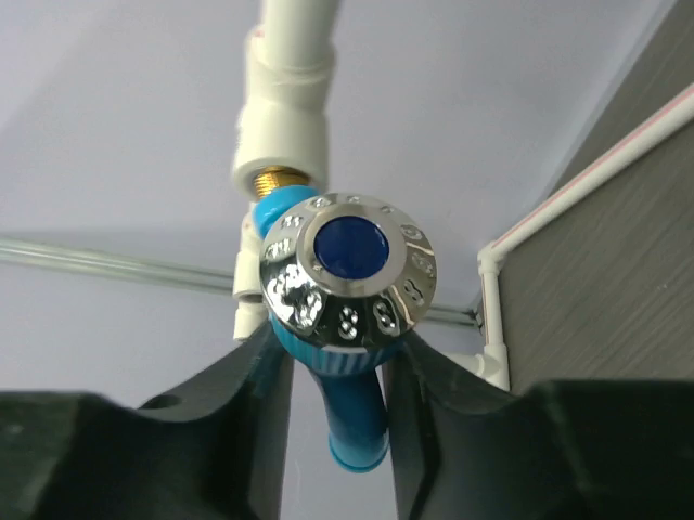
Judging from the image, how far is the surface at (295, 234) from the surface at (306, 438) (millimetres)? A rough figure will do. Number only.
531
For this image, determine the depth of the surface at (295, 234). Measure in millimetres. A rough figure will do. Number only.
99
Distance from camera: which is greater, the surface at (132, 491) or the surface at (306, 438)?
surface at (306, 438)
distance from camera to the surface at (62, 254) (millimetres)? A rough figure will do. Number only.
663
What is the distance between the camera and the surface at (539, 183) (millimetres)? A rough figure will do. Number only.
630
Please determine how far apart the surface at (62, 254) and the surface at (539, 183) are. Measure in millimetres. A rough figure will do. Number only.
742
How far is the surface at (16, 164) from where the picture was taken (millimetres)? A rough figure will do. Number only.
584
